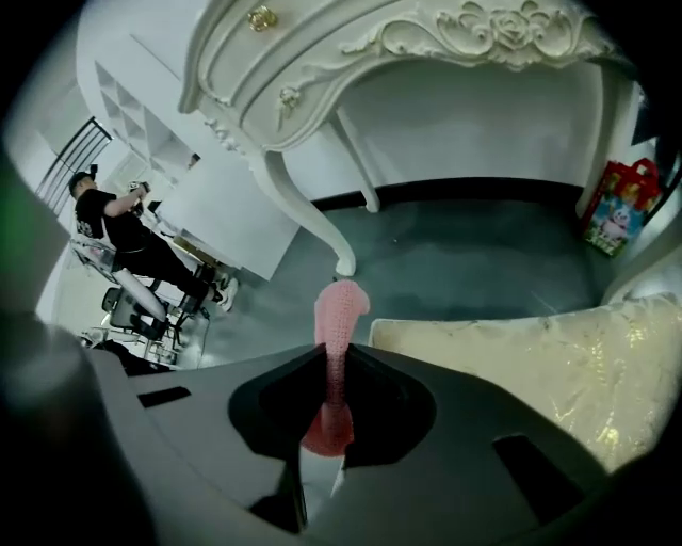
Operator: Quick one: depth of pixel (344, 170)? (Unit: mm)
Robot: 714mm
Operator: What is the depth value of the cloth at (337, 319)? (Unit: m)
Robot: 0.099m
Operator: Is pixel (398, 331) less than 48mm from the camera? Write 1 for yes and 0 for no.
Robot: 0
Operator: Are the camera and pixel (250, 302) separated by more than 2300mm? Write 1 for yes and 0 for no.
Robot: 0
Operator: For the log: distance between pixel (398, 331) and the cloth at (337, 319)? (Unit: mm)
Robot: 47mm
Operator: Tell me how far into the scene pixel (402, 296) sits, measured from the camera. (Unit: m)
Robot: 0.539m
